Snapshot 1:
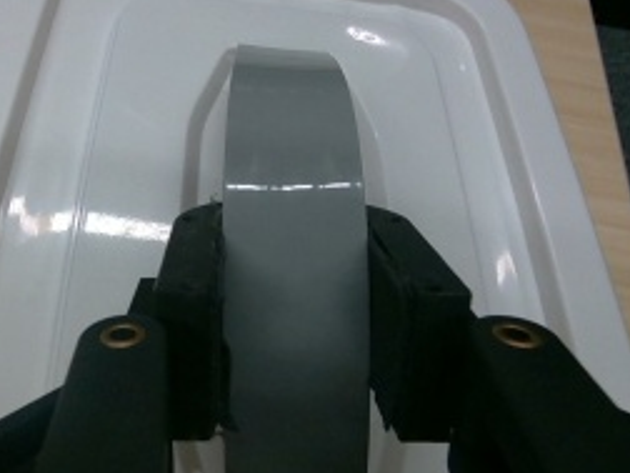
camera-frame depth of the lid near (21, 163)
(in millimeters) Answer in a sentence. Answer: Its depth is about 166 millimeters.
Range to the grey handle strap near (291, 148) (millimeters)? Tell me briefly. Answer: 96 millimeters, roughly.
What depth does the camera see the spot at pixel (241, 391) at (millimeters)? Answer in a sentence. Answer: The spot at pixel (241, 391) sits about 88 millimeters away.
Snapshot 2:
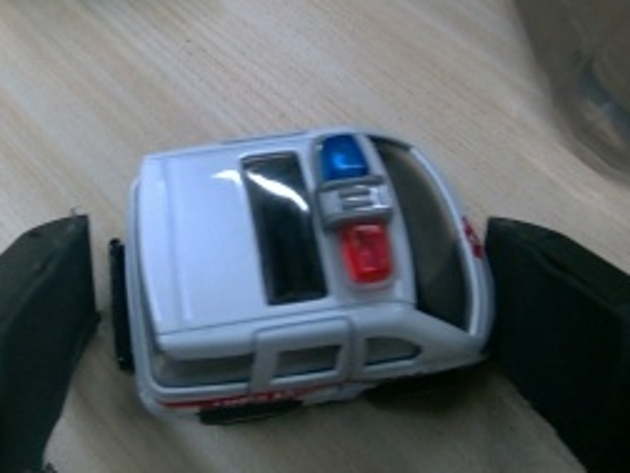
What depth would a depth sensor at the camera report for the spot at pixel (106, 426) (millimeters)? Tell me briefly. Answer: 93 millimeters from the camera.
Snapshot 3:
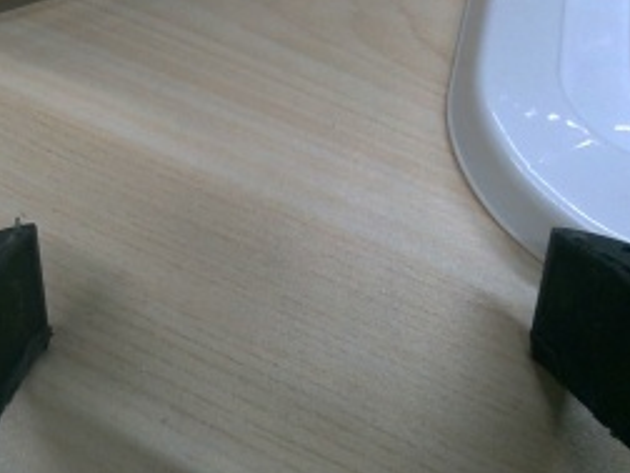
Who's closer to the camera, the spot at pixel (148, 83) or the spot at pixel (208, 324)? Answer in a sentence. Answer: The spot at pixel (208, 324) is closer.
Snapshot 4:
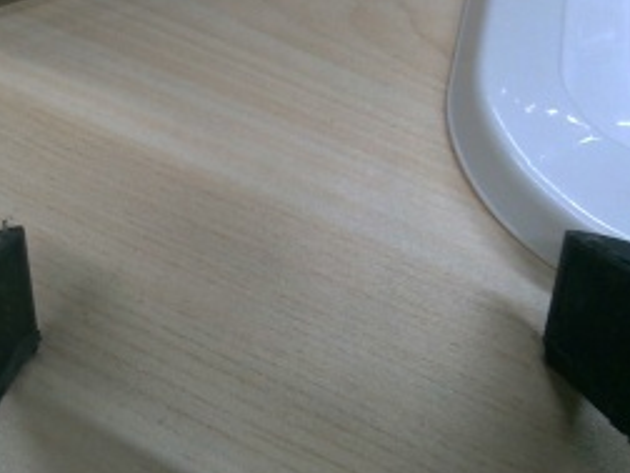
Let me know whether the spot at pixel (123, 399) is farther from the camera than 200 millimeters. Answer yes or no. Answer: No.
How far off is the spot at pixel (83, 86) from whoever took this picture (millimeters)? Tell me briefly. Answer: Roughly 117 millimeters from the viewpoint.
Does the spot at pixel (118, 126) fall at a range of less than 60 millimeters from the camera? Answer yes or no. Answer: No.
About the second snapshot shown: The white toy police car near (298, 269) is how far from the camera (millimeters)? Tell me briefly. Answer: Looks like 73 millimeters.
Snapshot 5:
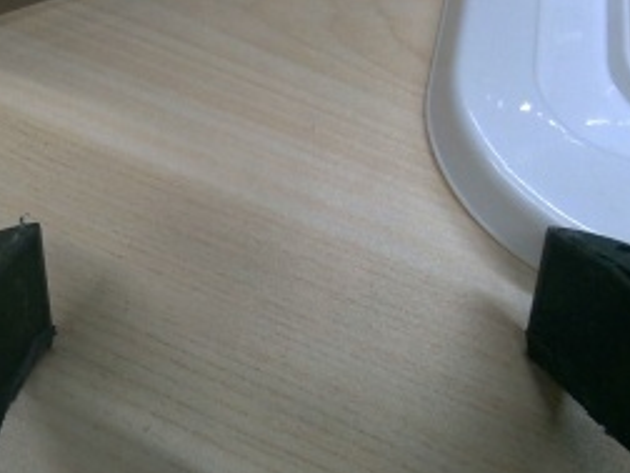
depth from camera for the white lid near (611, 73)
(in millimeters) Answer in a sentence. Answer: I'd estimate 125 millimeters.
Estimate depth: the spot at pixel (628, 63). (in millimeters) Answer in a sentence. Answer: I'd say 125 millimeters.
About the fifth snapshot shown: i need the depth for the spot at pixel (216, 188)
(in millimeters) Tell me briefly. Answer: Approximately 112 millimeters.
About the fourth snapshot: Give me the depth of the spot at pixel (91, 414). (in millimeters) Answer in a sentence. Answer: Its depth is about 89 millimeters.
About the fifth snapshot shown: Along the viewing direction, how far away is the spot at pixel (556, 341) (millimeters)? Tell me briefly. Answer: Depth: 86 millimeters.
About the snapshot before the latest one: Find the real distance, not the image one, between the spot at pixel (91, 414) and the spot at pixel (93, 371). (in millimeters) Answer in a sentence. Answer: My estimate is 7 millimeters.
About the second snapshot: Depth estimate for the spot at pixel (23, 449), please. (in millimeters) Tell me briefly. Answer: Around 61 millimeters.
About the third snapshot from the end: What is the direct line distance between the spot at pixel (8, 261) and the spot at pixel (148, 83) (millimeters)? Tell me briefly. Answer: Just about 66 millimeters.
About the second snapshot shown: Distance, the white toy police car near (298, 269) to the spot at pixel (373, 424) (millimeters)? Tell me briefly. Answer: Somewhere around 42 millimeters.
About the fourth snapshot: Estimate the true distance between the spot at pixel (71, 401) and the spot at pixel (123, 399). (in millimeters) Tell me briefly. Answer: Around 9 millimeters.
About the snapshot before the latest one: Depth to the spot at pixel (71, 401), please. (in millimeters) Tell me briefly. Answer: About 89 millimeters from the camera.
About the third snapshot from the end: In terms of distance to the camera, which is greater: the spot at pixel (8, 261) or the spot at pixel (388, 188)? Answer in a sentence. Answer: It's the spot at pixel (388, 188).
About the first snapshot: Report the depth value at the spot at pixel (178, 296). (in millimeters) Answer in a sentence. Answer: That's 72 millimeters.
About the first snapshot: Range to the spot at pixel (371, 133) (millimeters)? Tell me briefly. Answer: Close to 199 millimeters.
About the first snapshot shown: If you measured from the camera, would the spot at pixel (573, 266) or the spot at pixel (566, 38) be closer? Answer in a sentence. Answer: It looks like the spot at pixel (573, 266) is nearer.
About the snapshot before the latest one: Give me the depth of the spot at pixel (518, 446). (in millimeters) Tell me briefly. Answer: About 97 millimeters.
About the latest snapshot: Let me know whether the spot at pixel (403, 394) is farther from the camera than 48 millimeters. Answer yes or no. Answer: Yes.
